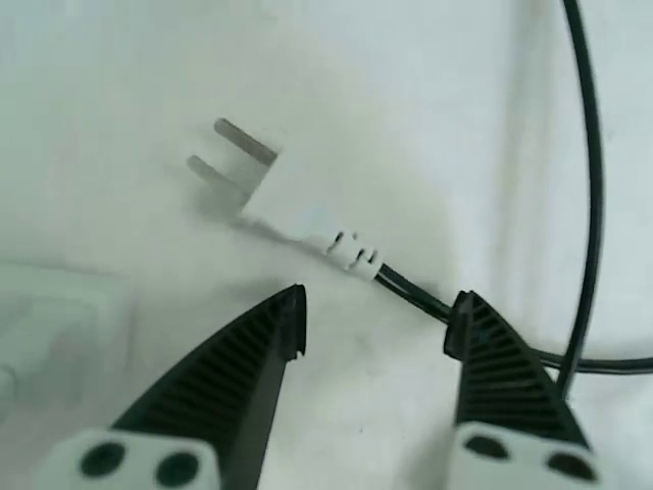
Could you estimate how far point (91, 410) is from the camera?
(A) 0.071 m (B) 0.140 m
(B) 0.140 m
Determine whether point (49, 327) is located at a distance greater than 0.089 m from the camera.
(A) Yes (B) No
(A) Yes
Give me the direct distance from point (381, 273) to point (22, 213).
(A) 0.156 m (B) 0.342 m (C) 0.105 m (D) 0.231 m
(C) 0.105 m
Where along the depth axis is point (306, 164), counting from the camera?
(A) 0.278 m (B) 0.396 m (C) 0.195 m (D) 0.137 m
(D) 0.137 m
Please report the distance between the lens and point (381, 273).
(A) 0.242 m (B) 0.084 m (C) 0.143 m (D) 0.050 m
(C) 0.143 m
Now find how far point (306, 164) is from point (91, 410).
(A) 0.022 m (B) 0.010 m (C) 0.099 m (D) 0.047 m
(C) 0.099 m
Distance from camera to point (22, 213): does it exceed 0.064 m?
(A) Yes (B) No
(A) Yes
